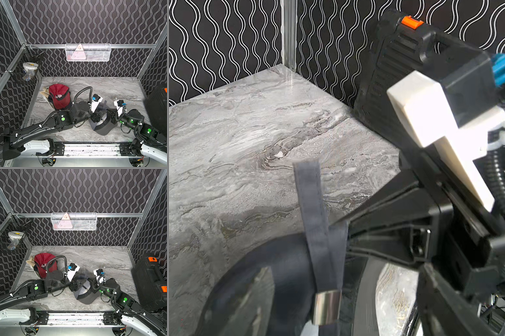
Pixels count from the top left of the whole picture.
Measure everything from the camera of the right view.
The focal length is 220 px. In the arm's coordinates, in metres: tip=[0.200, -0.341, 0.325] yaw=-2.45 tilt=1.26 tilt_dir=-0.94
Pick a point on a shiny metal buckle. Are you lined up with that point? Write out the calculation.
Shiny metal buckle: pixel (326, 309)
Going straight down, the gripper lands at: (323, 316)
Error right in the picture: about 0.002 m
Error up in the picture: about 0.004 m
Picture right, in the arm's axes = (cos(yaw), sin(yaw)) = (cos(-2.45), sin(-2.45)) = (-0.770, -0.638)
Picture up, in the arm's axes = (-sin(yaw), cos(yaw)) = (0.638, -0.770)
Move = error right * picture right + error up * picture up = 0.002 * (-0.770, -0.638) + 0.004 * (0.638, -0.770) = (0.001, -0.004) m
New position = tip + move = (0.200, -0.341) + (0.001, -0.004) = (0.201, -0.345) m
Distance to move = sqrt(0.001^2 + (-0.004)^2) = 0.004 m
Lined up (within 0.02 m)? 0.004 < 0.02, so yes
